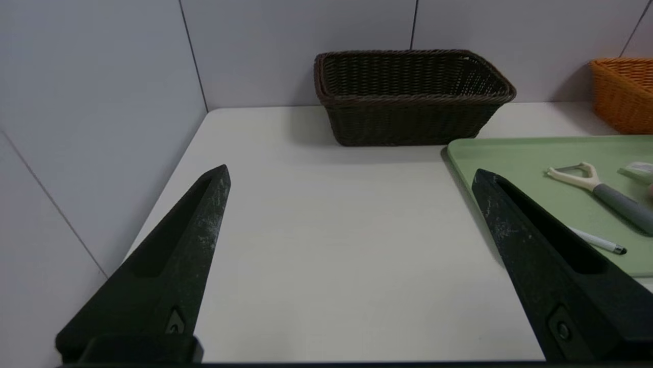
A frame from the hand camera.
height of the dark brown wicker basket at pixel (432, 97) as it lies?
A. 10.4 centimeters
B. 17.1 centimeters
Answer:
A
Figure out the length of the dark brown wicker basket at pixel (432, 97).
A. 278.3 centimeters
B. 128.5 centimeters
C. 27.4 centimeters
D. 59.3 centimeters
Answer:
C
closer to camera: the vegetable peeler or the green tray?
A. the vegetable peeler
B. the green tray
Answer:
A
